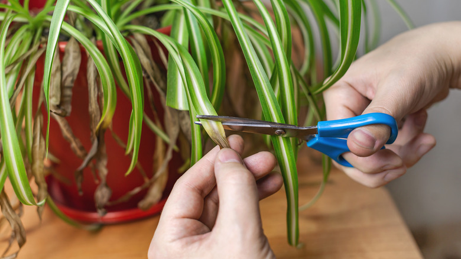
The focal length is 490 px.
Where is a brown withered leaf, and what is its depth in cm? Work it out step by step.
Position in the image: (167, 122)
Opposite edges: (143, 35), (159, 200)
Size in the image = √((159 − 143)² + (200 − 35)²) = 166 px
True size ≈ 15.1 cm
Distance from the camera = focal length × true size / size in the image = 490 × 15.1 / 166 = 44.6 cm
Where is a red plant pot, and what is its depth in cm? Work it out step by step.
Position in the image: (113, 155)
Opposite edges: (65, 43), (120, 220)
Size in the image = √((120 − 65)² + (220 − 43)²) = 185 px
True size ≈ 18.9 cm
Distance from the camera = focal length × true size / size in the image = 490 × 18.9 / 185 = 50.1 cm
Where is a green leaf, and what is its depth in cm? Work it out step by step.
Position in the image: (191, 91)
Opposite edges: (148, 28), (222, 146)
Size in the image = √((222 − 148)² + (146 − 28)²) = 139 px
True size ≈ 11.1 cm
Distance from the camera = focal length × true size / size in the image = 490 × 11.1 / 139 = 39.1 cm
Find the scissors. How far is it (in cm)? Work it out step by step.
Position in the image: (312, 135)
Opposite edges: (197, 123), (395, 135)
Size in the image = √((395 − 197)² + (135 − 123)²) = 198 px
True size ≈ 15.7 cm
Distance from the camera = focal length × true size / size in the image = 490 × 15.7 / 198 = 38.9 cm
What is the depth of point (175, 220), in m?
0.361
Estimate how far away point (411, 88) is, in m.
0.424
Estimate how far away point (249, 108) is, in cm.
56.8
